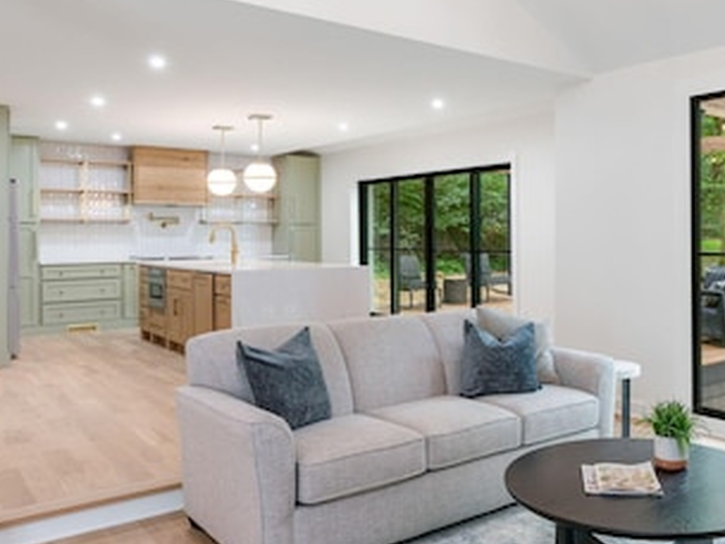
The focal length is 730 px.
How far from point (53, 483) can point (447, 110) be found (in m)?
4.46

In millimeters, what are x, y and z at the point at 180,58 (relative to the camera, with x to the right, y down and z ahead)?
(-1183, -1448, 5076)

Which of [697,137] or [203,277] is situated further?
[203,277]

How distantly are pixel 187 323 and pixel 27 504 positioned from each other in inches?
152

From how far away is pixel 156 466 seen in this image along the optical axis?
4.28m

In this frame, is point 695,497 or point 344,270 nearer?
point 695,497

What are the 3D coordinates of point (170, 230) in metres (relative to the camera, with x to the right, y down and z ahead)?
(-2.53, -0.62, 10.63)

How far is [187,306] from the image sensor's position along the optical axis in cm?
759

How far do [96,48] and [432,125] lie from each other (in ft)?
12.6

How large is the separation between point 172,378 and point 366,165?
13.3 ft

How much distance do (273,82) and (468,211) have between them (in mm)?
3002

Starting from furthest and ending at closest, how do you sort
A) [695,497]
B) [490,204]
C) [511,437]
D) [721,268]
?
1. [490,204]
2. [721,268]
3. [511,437]
4. [695,497]

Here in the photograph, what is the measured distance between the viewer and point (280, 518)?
9.80ft

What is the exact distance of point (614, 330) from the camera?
17.0 ft

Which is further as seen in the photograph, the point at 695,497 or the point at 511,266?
the point at 511,266

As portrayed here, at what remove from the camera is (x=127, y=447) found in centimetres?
467

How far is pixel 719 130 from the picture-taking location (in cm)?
448

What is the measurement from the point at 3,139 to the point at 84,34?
10.1ft

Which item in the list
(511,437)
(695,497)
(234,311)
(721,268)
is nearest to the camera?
(695,497)

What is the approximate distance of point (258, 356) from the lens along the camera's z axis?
11.3 feet

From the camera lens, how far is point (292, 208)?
10647 mm

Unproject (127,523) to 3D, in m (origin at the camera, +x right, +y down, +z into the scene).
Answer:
(-1.07, 1.17, 3.85)

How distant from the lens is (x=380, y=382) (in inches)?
156
